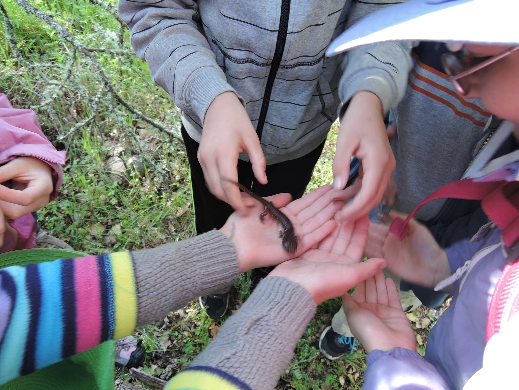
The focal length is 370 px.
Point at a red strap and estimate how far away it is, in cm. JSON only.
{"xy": [448, 192], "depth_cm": 38.1}
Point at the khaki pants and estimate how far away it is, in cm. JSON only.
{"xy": [405, 305], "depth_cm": 63.6}
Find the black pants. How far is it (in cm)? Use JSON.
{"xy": [276, 184], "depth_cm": 60.4}
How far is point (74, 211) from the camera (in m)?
0.76
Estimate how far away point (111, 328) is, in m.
0.34
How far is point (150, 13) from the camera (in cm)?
41.3
